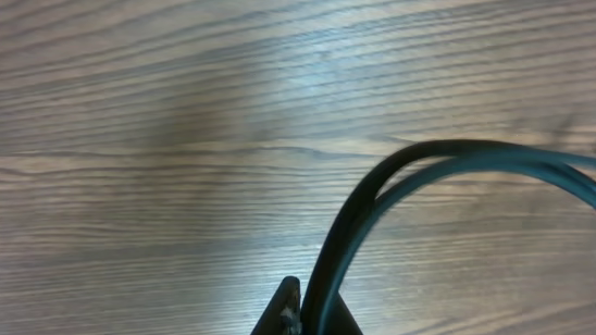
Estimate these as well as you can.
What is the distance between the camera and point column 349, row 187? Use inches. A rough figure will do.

Point column 349, row 187 sits about 11 inches away.

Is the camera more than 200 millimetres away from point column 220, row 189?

yes

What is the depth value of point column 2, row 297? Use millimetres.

260 millimetres, roughly.

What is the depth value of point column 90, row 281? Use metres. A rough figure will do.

About 0.26 metres.

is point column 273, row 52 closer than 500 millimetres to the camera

yes

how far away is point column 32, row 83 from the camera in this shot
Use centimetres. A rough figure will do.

Its depth is about 23 centimetres.

